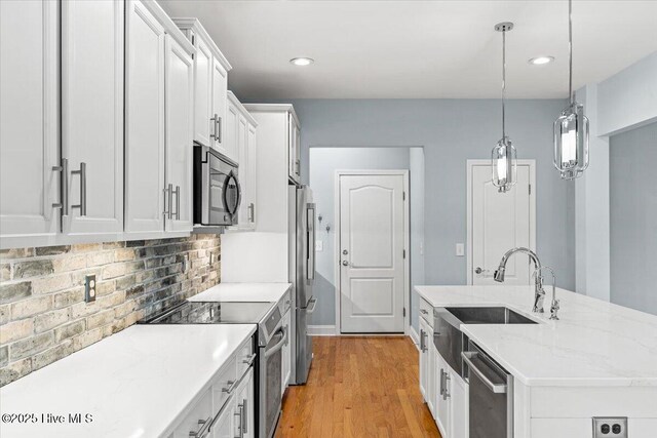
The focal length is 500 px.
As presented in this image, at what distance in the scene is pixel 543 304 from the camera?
303 cm

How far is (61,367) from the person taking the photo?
1724 mm

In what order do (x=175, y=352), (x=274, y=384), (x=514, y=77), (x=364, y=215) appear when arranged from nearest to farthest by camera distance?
(x=175, y=352) < (x=274, y=384) < (x=514, y=77) < (x=364, y=215)

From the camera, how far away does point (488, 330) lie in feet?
7.57

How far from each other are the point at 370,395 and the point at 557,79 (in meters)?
3.12

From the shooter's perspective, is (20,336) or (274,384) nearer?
(20,336)

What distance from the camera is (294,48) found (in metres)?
3.57

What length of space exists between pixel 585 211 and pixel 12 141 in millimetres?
4719

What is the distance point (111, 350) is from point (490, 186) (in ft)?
13.3

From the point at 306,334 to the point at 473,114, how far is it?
272 centimetres

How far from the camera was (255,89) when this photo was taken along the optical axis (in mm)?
4684

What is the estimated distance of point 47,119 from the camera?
48.4 inches

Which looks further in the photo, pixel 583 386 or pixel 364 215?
pixel 364 215

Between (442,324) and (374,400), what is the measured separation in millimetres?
1248

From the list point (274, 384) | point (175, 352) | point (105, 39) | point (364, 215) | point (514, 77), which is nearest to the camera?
point (105, 39)

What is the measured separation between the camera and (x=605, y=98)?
14.6ft

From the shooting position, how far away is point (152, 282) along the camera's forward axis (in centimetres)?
271

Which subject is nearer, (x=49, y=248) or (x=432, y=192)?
(x=49, y=248)

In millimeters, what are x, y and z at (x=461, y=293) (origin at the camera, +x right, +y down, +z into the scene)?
(934, 526, 3541)

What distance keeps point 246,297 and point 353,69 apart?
200 centimetres

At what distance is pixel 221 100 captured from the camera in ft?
9.69

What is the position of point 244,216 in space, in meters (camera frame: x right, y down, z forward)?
(-0.62, -0.02, 3.72)

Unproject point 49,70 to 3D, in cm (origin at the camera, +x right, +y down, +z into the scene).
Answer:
(-69, -37, 124)
